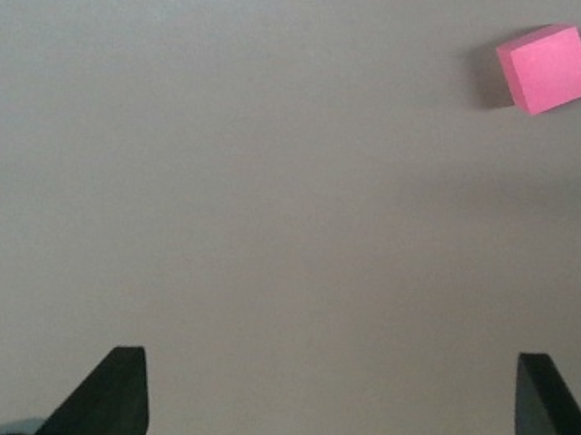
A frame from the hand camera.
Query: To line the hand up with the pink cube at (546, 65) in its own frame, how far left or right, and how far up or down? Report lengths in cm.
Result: The gripper should go 16 cm right and 10 cm up.
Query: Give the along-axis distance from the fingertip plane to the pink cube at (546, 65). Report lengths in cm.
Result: Around 38 cm forward.
